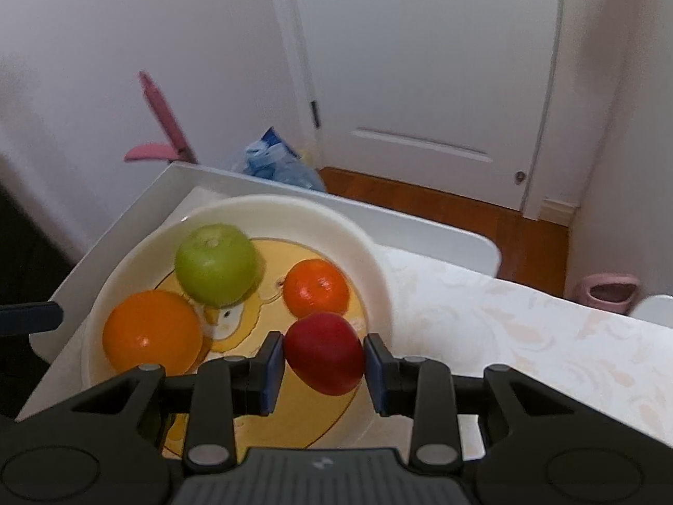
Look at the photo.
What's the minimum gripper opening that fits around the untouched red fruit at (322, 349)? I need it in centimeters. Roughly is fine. ~3 cm
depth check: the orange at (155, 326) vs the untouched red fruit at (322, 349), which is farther the orange
